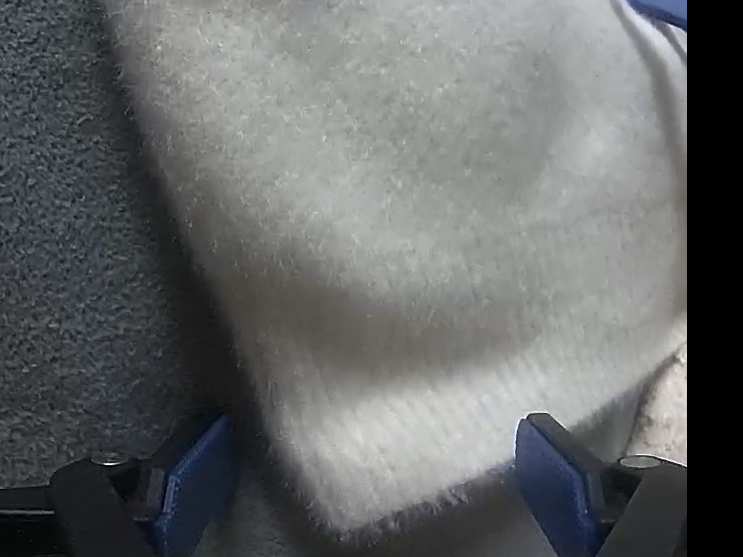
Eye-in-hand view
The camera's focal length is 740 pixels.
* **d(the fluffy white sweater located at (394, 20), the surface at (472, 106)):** 3.1 cm
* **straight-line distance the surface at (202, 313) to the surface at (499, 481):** 8.7 cm
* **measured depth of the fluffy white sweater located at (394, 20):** 17.2 cm
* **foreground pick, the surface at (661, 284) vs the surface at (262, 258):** the surface at (262, 258)
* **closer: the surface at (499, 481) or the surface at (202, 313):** the surface at (202, 313)
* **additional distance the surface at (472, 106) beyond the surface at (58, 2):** 4.9 cm
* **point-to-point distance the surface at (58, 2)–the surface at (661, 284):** 20.5 cm
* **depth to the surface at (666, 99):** 24.5 cm
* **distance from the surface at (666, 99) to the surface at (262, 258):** 17.8 cm
